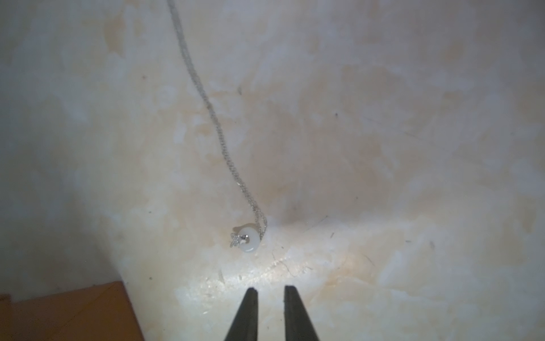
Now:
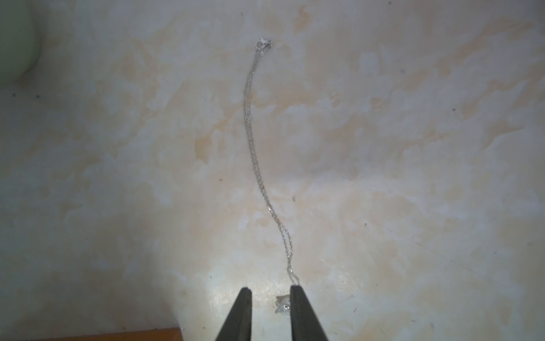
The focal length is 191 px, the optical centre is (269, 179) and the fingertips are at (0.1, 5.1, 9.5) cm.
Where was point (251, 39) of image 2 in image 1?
out of view
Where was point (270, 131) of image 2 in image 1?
out of view
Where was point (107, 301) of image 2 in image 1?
[32, 257]
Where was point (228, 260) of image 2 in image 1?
[168, 187]
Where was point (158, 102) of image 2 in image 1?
out of view
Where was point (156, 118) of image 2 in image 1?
out of view
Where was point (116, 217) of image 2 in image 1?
[25, 146]
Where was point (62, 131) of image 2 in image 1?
out of view
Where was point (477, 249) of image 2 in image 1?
[484, 132]
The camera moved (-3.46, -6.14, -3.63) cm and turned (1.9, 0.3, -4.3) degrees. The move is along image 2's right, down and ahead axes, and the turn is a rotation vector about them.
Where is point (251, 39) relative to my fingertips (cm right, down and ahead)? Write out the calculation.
Same point in image 1: out of view, so can't triangulate
Depth by eye ~ 14.1 cm
Right of the camera ~ -1.4 cm
Down from the camera ~ -9.7 cm
Offset = (right, down, depth) - fingertips = (-1.4, -9.7, 14.1) - (0.1, 5.1, 9.5) = (-1.5, -14.8, 4.6) cm
Between the fingers? no
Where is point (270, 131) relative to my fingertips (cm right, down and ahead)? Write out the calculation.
Same point in image 1: out of view, so can't triangulate
Depth by eye ~ 14.8 cm
Right of the camera ~ 0.1 cm
Down from the camera ~ -3.5 cm
Offset = (right, down, depth) - fingertips = (0.1, -3.5, 14.8) - (0.1, 5.1, 9.5) = (0.0, -8.6, 5.3) cm
Between the fingers? no
